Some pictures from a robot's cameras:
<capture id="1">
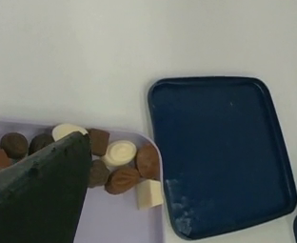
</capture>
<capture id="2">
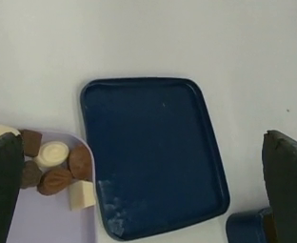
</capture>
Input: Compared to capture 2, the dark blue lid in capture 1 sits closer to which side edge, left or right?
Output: right
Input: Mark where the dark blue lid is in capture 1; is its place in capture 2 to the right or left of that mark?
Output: left
